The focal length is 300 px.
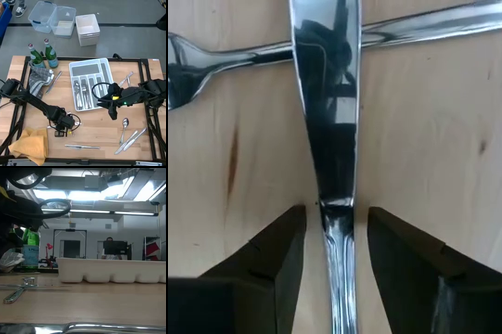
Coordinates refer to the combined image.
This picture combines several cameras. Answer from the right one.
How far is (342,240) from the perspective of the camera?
0.351 feet

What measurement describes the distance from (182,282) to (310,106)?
0.066 meters

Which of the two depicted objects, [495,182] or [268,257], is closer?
[268,257]

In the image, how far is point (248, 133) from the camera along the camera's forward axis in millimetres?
95

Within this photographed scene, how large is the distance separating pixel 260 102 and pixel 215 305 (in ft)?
0.230

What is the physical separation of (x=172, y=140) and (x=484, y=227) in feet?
0.386

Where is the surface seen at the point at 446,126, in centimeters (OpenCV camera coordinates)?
(3.7, -1.4, 10.7)

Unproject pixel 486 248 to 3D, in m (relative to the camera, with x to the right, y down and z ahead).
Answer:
(0.059, 0.032, 0.125)

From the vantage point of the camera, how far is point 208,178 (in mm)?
96

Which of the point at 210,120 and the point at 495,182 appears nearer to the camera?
the point at 210,120

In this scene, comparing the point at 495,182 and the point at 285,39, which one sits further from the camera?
the point at 495,182

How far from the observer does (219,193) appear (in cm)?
9.8

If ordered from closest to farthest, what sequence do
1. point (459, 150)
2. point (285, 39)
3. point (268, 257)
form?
point (268, 257) < point (285, 39) < point (459, 150)

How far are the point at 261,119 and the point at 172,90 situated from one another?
0.027 m

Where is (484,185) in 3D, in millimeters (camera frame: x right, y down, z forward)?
(54, 7, 117)

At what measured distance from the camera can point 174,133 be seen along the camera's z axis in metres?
0.090

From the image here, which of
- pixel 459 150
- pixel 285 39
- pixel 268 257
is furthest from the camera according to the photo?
pixel 459 150

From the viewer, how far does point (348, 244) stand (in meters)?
0.108

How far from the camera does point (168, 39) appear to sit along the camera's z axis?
0.080m

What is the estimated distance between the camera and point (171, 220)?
0.320ft

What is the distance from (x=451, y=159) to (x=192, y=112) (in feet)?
0.292

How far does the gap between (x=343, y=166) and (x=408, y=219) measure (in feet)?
0.115

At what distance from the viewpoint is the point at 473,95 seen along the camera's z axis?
10.6cm
